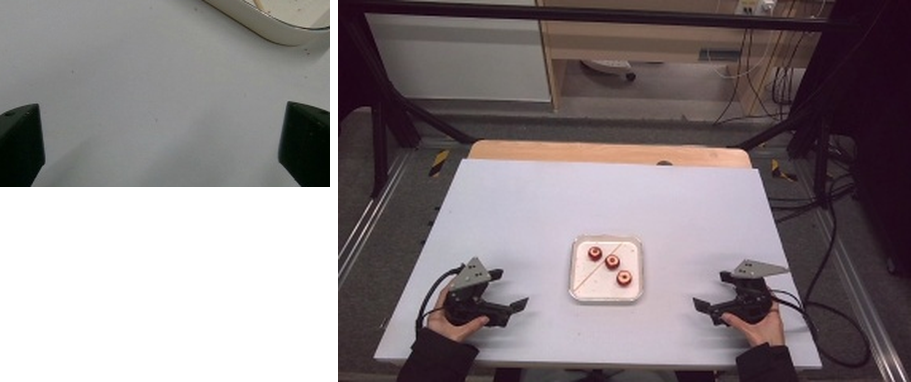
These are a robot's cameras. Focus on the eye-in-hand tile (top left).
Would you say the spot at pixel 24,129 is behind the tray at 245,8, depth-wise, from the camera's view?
No.
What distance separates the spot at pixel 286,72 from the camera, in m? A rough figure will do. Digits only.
0.17
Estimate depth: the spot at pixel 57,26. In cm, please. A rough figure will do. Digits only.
16
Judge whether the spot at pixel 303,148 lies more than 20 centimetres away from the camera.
No.
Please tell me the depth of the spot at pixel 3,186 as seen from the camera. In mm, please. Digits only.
65
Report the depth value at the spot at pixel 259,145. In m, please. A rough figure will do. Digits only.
0.13
